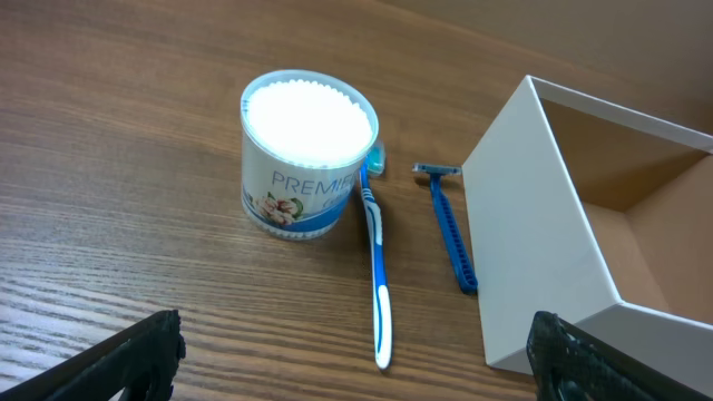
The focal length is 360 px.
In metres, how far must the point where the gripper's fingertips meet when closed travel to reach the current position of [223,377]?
0.131

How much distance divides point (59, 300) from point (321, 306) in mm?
141

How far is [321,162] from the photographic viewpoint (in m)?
0.193

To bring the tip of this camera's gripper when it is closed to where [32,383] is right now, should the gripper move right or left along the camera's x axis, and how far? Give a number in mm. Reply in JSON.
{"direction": "left", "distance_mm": 52}

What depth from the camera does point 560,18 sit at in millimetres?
552

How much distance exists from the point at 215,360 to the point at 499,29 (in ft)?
1.968

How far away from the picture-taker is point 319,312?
224mm

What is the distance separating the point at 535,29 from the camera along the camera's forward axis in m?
0.567

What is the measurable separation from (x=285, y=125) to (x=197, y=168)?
0.103 m

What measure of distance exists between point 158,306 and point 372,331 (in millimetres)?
125

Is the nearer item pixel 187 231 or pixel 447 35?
pixel 187 231

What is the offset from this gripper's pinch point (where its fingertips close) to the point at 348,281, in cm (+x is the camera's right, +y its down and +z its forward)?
(-0.6, 2.0, 14.7)

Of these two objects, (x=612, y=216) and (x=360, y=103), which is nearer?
(x=360, y=103)

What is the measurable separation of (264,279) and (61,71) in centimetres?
24.5

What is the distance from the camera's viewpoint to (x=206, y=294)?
21.2 centimetres

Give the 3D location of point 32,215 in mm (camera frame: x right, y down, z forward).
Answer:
(-194, 8, 214)

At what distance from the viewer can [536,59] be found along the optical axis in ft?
1.849

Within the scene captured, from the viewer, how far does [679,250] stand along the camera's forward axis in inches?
12.12

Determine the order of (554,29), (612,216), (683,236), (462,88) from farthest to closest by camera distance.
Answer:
1. (554,29)
2. (462,88)
3. (612,216)
4. (683,236)

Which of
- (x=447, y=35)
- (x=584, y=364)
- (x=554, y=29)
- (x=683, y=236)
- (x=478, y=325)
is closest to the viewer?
(x=584, y=364)

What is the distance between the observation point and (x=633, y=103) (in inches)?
22.15

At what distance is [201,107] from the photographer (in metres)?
0.306

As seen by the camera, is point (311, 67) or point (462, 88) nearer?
point (311, 67)

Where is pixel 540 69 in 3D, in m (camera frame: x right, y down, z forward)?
(0.279, -0.201, 0.547)

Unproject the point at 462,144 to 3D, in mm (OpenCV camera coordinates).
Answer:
(108, -59, 373)

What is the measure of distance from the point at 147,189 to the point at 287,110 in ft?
0.386

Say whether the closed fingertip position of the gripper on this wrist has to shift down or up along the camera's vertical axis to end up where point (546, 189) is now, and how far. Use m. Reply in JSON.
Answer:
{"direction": "up", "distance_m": 0.041}
